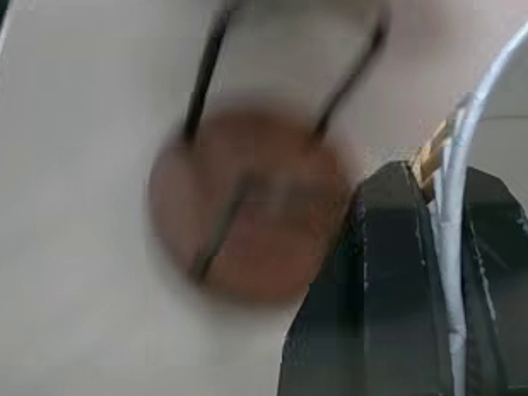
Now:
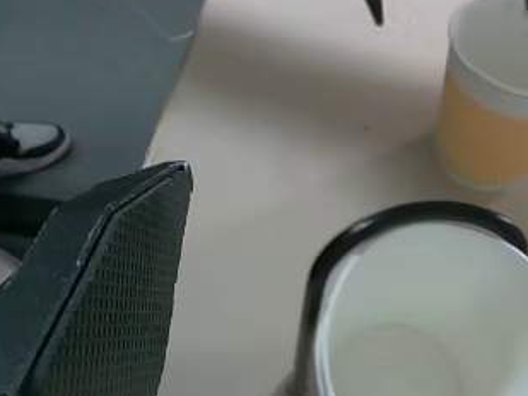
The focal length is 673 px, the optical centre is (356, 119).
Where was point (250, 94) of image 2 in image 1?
out of view
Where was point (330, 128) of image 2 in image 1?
out of view
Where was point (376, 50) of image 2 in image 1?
out of view
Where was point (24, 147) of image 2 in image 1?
out of view
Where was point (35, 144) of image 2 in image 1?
out of view
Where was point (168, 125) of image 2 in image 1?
out of view
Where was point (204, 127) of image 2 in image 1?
out of view
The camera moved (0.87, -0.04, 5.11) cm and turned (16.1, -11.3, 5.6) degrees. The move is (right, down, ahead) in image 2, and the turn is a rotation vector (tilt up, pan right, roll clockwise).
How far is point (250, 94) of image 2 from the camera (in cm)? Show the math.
Match in image 1: out of view, so can't triangulate
Estimated depth ≈ 38.3 cm
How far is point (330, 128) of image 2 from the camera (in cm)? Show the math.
Match in image 1: out of view, so can't triangulate
Estimated depth ≈ 37.4 cm
